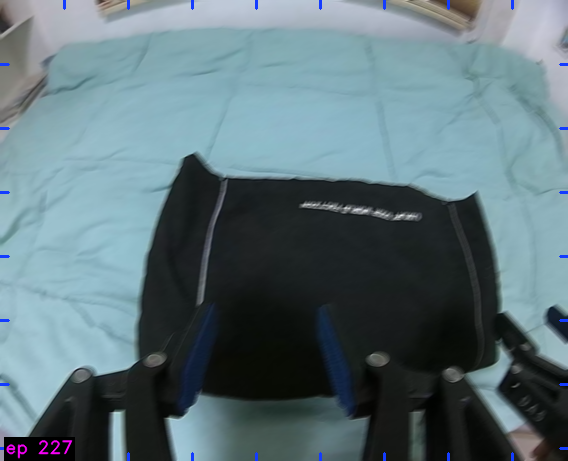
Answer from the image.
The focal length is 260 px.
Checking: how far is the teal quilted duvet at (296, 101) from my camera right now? It's roughly 23.8 inches from the lens.
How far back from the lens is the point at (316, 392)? Estimated at 11.1 inches.
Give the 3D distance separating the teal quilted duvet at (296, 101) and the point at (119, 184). About 18.1 inches apart.
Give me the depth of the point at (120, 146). Looks like 19.2 inches.
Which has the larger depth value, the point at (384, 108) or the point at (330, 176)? It would be the point at (384, 108).
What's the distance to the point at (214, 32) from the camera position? Looks like 27.0 inches.
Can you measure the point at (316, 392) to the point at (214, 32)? Just about 39.9 inches.
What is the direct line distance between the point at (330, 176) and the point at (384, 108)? They're about 12.7 inches apart.
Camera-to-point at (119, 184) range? I'd say 17.4 inches.
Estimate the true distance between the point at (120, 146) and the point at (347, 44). Roughly 29.3 inches in a straight line.
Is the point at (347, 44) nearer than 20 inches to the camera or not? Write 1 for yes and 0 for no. 0
